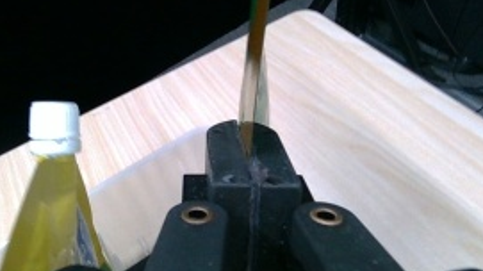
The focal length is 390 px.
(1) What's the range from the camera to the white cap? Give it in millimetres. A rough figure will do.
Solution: 159 millimeters
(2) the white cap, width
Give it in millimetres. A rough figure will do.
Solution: 20 millimeters
